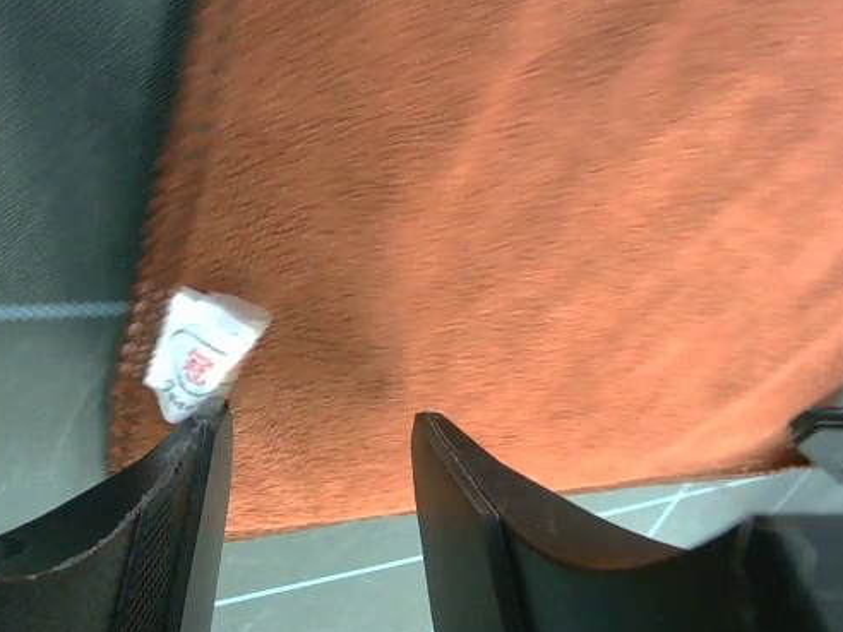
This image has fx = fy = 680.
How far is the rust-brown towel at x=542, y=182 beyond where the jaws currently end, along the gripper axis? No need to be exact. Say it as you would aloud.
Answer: Four centimetres.
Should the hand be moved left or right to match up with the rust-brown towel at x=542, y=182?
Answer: Right.
